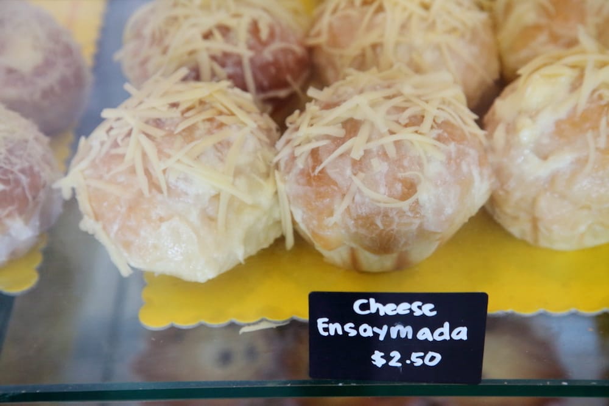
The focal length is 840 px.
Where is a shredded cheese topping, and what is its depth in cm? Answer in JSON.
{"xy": [173, 147], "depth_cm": 36.1}
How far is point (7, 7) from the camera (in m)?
0.409
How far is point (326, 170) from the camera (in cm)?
36.0
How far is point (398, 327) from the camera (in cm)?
32.3
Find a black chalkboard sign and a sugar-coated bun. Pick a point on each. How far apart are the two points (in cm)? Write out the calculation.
Black chalkboard sign: at (397, 336), depth ≈ 32.4 cm
Sugar-coated bun: at (179, 178), depth ≈ 35.7 cm
Gap in the image plane ≈ 10.9 cm
Depth gap = 35.7 - 32.4 = 3.3 cm
Straight-line distance = sqrt(gap in the image plane^2 + depth gap^2) = sqrt(10.9^2 + 3.3^2) = 11.4 cm
